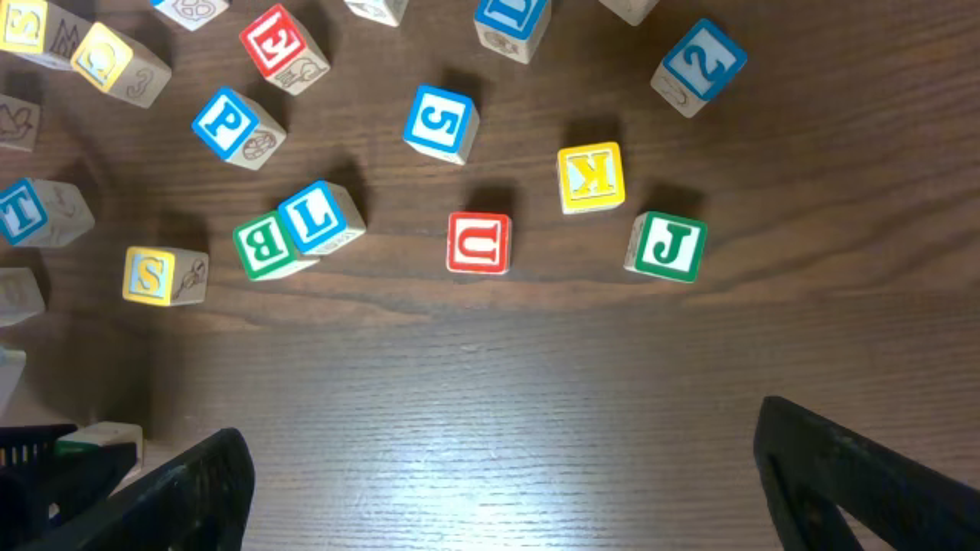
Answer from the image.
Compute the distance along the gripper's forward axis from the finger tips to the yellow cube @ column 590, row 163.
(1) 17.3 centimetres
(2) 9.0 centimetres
(1) 17.3 centimetres
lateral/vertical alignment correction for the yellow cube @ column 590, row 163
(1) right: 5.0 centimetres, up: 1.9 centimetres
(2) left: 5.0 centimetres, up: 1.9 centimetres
(1) right: 5.0 centimetres, up: 1.9 centimetres
